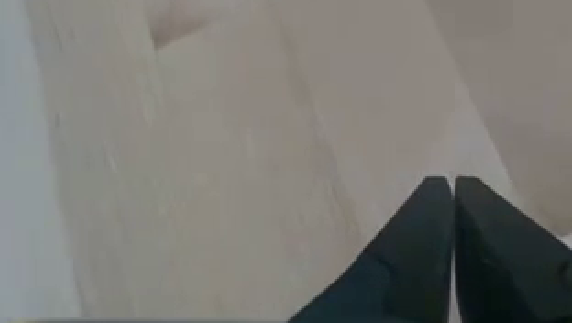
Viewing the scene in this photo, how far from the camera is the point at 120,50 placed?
22.6cm

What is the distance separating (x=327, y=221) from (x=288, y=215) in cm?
1.2

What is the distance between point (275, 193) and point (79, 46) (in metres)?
0.100

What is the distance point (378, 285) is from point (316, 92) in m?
0.130

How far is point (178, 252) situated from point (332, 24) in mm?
88

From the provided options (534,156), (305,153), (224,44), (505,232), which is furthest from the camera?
(224,44)

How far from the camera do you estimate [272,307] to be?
180 mm

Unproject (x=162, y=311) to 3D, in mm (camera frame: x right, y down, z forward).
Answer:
(-36, 45, 193)

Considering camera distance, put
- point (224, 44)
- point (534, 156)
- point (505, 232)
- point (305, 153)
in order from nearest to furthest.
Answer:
point (505, 232) < point (534, 156) < point (305, 153) < point (224, 44)

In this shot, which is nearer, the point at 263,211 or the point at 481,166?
the point at 481,166

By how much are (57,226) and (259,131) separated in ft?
0.247

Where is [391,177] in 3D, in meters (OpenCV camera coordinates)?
(0.032, 0.005, 0.176)

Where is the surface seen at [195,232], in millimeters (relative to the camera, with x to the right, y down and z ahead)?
(-27, 22, 196)

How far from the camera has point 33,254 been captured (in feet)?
0.708

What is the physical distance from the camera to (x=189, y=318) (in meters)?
0.189

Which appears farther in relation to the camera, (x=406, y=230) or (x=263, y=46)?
(x=263, y=46)

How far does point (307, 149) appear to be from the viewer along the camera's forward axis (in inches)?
7.43

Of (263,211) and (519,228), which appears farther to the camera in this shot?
(263,211)

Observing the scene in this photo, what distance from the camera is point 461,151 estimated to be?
0.170m

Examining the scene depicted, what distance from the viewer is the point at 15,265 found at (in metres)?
0.217

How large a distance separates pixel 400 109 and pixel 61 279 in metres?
0.122

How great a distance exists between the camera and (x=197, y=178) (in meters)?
0.201

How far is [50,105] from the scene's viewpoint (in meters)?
0.231
